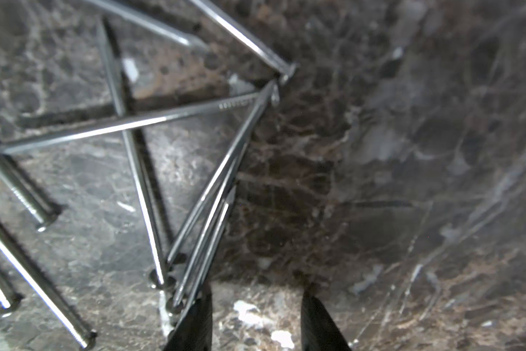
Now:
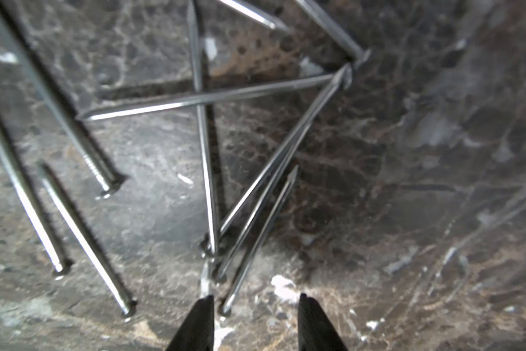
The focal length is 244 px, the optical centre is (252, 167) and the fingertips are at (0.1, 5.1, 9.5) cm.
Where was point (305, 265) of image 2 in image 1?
[266, 290]
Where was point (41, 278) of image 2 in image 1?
out of view
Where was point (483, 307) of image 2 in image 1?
[459, 323]
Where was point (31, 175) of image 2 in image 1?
out of view
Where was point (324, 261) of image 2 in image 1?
[286, 284]
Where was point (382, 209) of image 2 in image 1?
[339, 228]
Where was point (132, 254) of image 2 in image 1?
[84, 286]
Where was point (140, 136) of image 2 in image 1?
[71, 164]
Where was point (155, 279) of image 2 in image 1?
[112, 310]
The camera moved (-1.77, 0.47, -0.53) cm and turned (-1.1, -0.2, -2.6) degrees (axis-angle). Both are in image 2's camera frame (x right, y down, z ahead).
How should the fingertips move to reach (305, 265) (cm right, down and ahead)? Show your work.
Same point in image 1: (266, 290)
Lens distortion: small
Without the rotation = (266, 290) rotated by (1.1, 0.2, 2.6) degrees = (261, 285)
Shift in x = 261 − 305 = -44 px
Pixels from centre = 261 − 252 = 9 px
Depth = (focal length × move right − pixels from centre × move ahead) ÷ shift = (244 × (-1.77) − 9 × (-0.53)) ÷ (-44) = (-431.88 − (-4.77)) ÷ (-44) = -427.11 ÷ (-44) = 9.7 cm
Right of the camera ≈ 2.1 cm
Down from the camera ≈ 3.6 cm
From the fingertips = (right, down, depth) − fingertips = (2.1, 3.6, 9.7) − (0.1, 5.1, 9.5) = (2.0, -1.5, 0.2) cm
Between the fingers? maybe
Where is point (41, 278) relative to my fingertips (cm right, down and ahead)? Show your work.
Same point in image 1: out of view, so can't triangulate
Depth ≈ 11.2 cm
Right of the camera ≈ -9.8 cm
Down from the camera ≈ 4.7 cm
From the fingertips = (right, down, depth) − fingertips = (-9.8, 4.7, 11.2) − (0.1, 5.1, 9.5) = (-9.9, -0.4, 1.7) cm
Between the fingers? no
